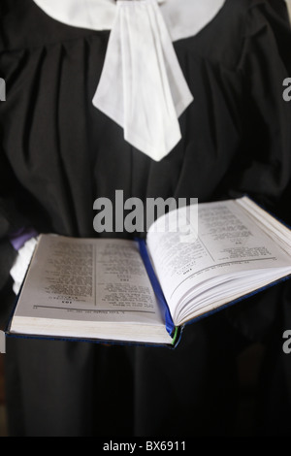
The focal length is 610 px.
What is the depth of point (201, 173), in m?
0.858
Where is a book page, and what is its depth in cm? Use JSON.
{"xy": [88, 282], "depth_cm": 74.9}
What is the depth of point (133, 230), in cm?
89.1
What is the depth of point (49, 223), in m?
0.886
